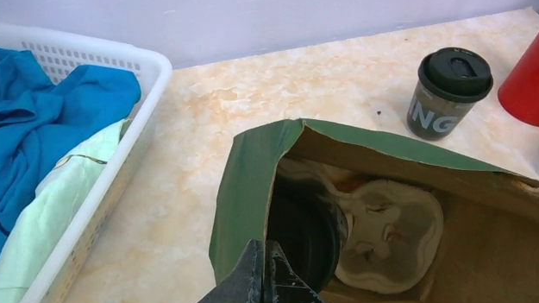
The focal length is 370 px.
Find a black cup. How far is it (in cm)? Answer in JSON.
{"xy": [454, 85], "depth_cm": 43.7}
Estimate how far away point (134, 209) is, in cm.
45.0
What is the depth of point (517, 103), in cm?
54.8
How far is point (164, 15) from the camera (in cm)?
52.9
